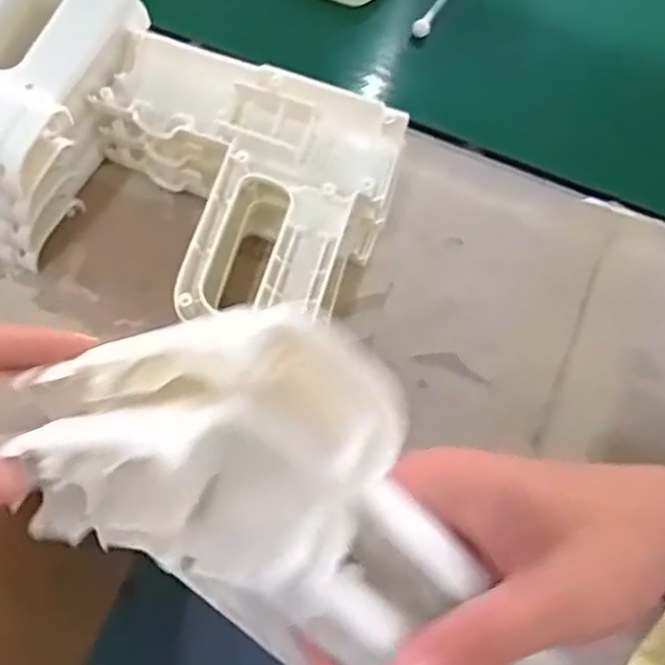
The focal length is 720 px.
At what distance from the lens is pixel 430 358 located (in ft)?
1.637

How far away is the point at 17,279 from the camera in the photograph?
0.496 metres

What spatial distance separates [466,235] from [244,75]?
19.5cm

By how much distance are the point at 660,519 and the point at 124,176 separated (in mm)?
421

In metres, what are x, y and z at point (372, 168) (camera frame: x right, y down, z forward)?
(0.025, -0.109, 0.477)

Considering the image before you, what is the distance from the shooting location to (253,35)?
2.138 feet

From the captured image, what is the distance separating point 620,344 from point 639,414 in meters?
0.046

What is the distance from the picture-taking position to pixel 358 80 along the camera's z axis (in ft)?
2.222

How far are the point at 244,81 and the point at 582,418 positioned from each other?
1.026 feet

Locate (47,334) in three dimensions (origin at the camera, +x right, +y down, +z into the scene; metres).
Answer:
(-0.124, 0.001, 0.300)

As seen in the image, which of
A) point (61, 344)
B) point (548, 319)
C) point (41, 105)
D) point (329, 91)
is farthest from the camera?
point (548, 319)

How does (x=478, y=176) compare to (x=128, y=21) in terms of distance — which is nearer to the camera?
(x=128, y=21)

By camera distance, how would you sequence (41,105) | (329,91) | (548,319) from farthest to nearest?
(548,319)
(329,91)
(41,105)

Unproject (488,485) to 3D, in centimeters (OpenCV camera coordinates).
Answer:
(5.2, 5.1, 26.2)

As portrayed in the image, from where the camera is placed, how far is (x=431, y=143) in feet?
1.835

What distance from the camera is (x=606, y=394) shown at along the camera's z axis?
0.502m

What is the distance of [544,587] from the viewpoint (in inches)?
9.28

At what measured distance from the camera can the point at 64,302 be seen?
0.493 meters

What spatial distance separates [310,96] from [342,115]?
0.024 m

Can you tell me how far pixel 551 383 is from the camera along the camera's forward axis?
19.94 inches

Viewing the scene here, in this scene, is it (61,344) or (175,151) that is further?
(175,151)

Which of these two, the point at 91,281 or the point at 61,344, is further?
the point at 91,281

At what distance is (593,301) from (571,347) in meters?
0.038
